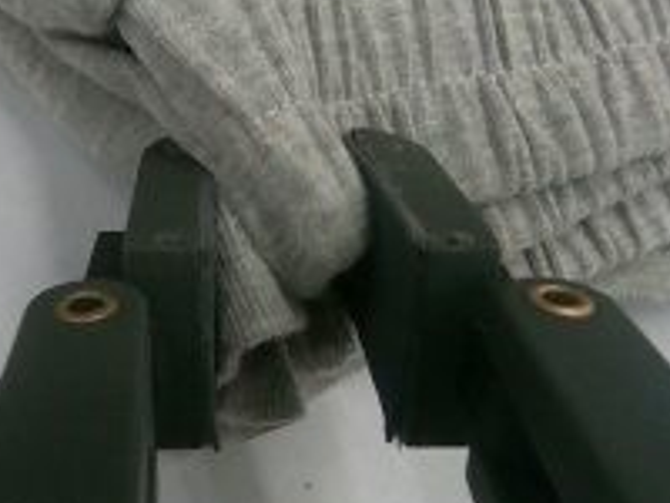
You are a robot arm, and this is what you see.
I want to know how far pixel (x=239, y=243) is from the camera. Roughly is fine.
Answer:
8 centimetres.
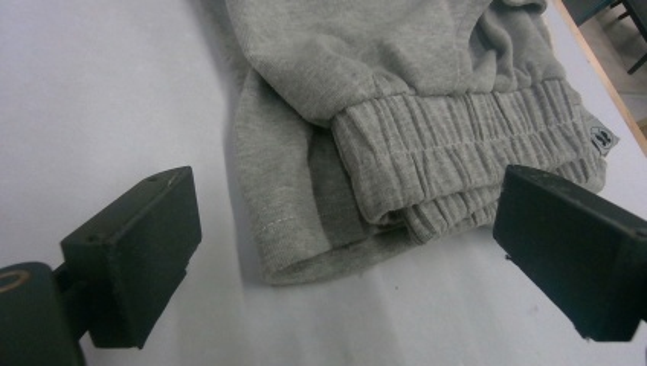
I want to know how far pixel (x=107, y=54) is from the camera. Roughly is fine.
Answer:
12 centimetres.
